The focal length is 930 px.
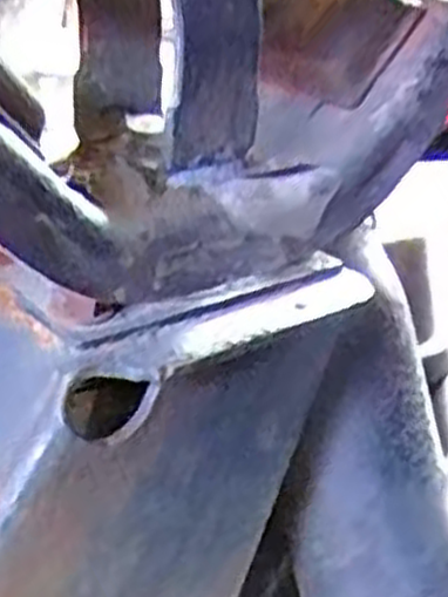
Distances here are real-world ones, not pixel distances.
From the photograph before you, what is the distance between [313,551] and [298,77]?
18.5cm

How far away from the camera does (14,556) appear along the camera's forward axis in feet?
0.88

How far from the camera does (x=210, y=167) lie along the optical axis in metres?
0.30

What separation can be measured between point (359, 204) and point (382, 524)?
12.7 centimetres

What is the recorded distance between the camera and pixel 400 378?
37.8 centimetres

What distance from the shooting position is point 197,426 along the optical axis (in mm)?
302

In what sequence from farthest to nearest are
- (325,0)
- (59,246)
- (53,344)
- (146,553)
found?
(325,0) > (146,553) > (53,344) > (59,246)

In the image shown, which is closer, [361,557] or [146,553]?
[146,553]

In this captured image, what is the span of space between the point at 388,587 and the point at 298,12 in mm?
218

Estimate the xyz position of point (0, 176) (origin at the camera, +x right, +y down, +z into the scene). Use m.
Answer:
(-0.053, -0.029, 0.222)

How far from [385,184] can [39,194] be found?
5.70 inches

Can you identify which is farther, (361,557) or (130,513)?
(361,557)

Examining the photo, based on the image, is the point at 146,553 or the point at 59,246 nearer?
the point at 59,246

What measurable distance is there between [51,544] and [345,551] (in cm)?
14.4

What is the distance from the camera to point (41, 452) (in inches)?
10.34

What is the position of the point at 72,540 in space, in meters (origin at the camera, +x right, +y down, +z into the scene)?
(-0.047, 0.075, 0.282)

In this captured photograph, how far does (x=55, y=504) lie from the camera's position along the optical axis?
26.9 centimetres

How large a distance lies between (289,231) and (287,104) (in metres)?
0.06

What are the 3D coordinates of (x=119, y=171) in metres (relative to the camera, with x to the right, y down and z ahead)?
(-0.030, -0.036, 0.269)

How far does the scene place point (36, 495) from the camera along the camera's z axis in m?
0.26

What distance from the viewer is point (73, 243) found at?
0.810ft

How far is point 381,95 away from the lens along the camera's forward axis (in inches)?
13.13

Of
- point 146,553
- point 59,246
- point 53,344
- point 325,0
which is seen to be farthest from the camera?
point 325,0
